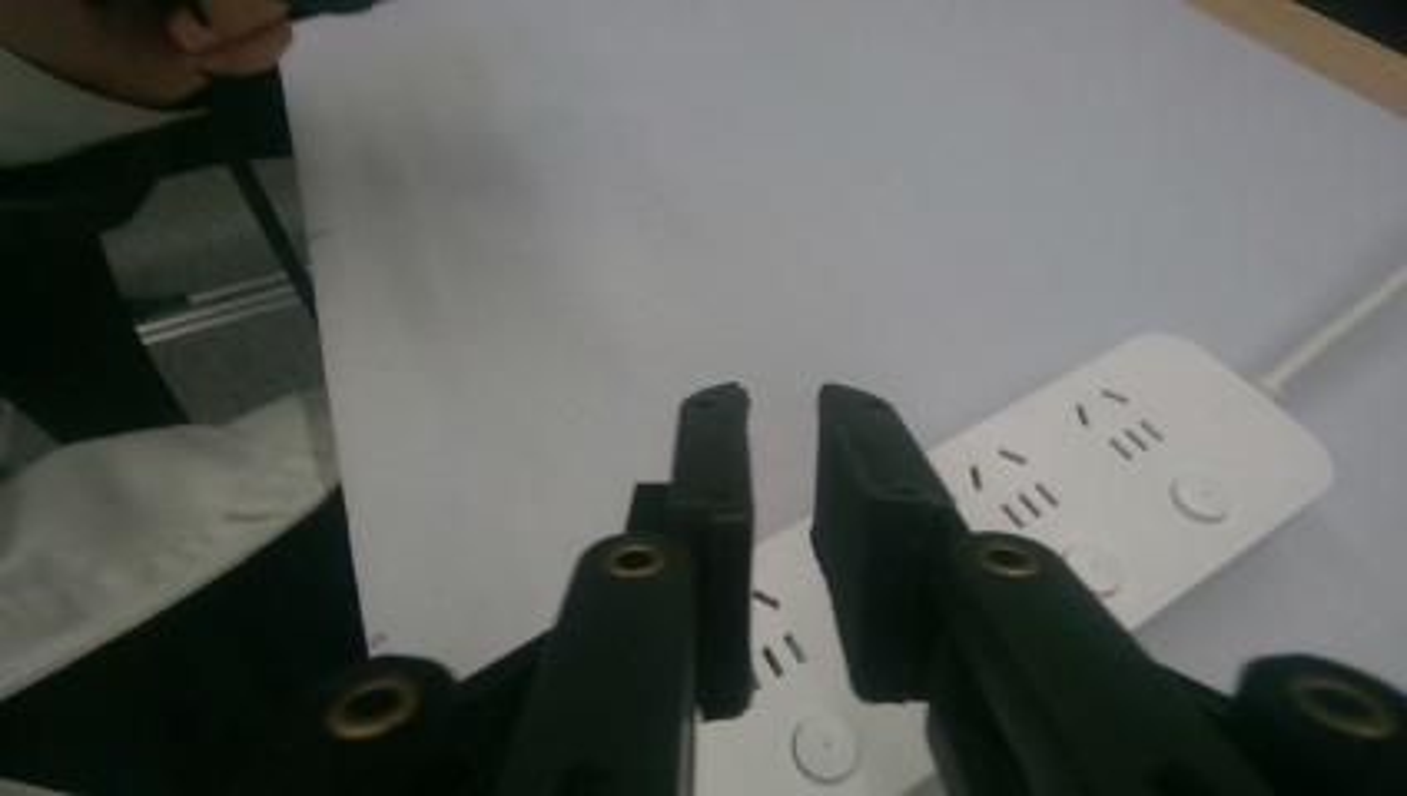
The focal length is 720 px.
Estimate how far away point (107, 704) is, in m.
0.22
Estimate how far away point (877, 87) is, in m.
0.37
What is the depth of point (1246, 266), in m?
0.29
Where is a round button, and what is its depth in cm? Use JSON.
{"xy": [827, 737], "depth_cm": 16.3}
